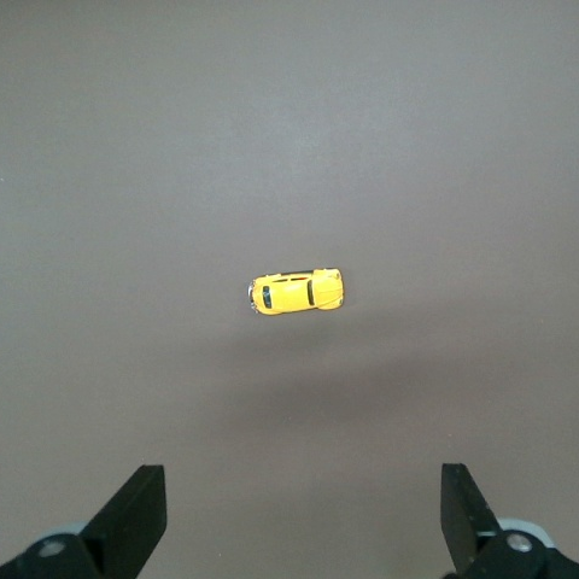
### Across, is the yellow beetle car @ x=294, y=291 bigger than 4 inches? (Y/N)
N

### Need depth of the yellow beetle car @ x=294, y=291 from the camera.
20.7 inches

### wondering how long the yellow beetle car @ x=294, y=291 is
4.2 inches

